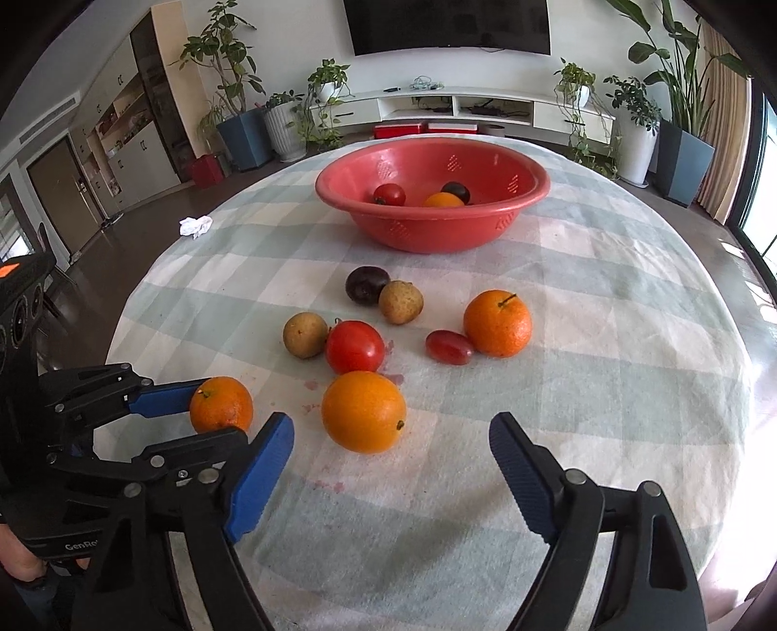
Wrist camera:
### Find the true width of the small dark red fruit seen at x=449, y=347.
17 millimetres.

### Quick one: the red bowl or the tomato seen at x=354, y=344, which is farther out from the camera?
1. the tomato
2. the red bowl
2.

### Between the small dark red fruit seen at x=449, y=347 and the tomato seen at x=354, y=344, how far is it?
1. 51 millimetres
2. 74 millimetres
1.

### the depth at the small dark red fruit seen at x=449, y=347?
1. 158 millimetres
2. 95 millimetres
1.

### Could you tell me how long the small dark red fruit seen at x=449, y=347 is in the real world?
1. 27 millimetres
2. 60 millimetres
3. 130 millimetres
1.

